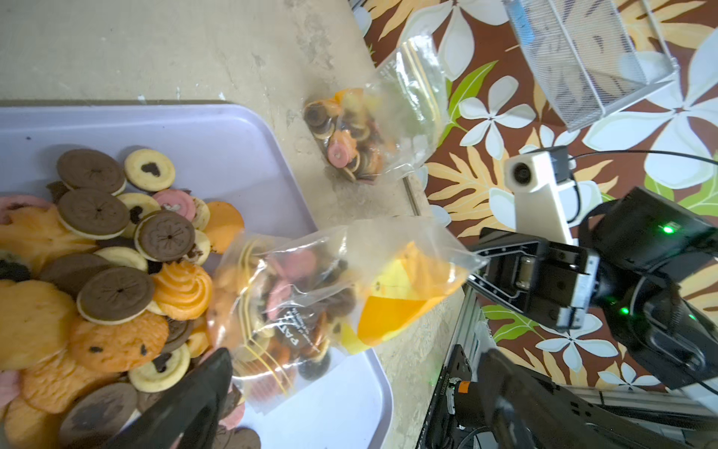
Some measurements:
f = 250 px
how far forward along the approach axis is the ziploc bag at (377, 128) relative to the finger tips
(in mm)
The ziploc bag at (377, 128): 291 mm.
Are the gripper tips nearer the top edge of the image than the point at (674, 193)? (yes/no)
No.
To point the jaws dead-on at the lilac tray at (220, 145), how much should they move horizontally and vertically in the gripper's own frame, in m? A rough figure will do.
The gripper should go 0.13 m left and 0.04 m up.
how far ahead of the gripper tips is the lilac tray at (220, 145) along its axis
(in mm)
Something like 185 mm.
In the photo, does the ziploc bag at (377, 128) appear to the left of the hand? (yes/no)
no
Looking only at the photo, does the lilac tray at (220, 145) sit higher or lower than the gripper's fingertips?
In the photo, the lilac tray at (220, 145) appears higher than the gripper's fingertips.
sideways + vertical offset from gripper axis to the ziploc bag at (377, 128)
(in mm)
To line the gripper up with the ziploc bag at (377, 128) in its own frame, it should move 27 mm right and 40 mm up.
